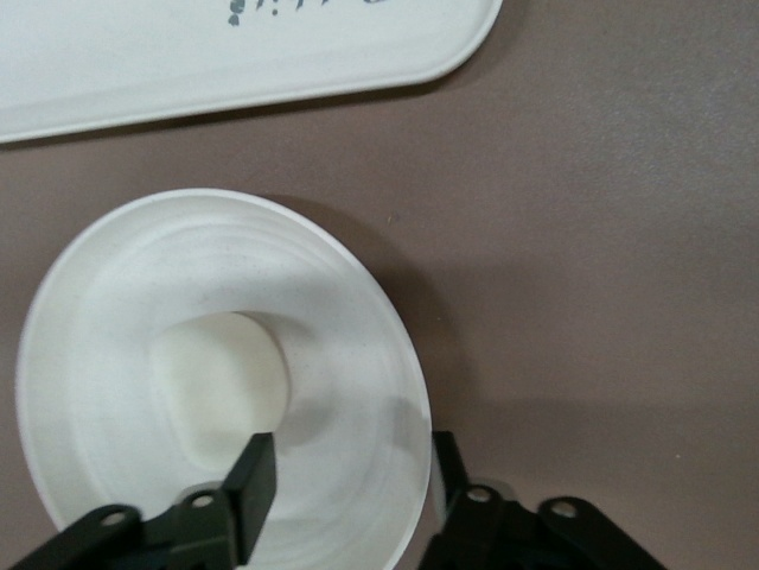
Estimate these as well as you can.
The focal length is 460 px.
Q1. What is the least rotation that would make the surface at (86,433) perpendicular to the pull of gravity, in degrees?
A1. 35°

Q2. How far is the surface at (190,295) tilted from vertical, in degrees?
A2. 84°

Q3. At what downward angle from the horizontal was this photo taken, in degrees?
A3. 72°

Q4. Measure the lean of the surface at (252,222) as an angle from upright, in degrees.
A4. 60°

